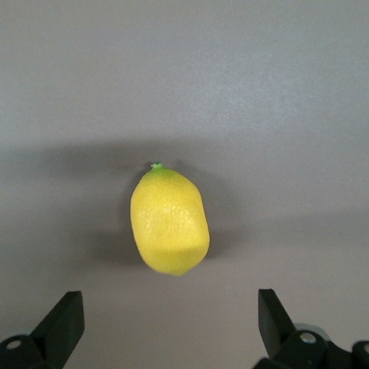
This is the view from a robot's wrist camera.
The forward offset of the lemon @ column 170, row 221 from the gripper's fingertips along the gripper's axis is 6 cm.
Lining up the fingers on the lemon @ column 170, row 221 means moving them 0 cm to the left and 3 cm up.
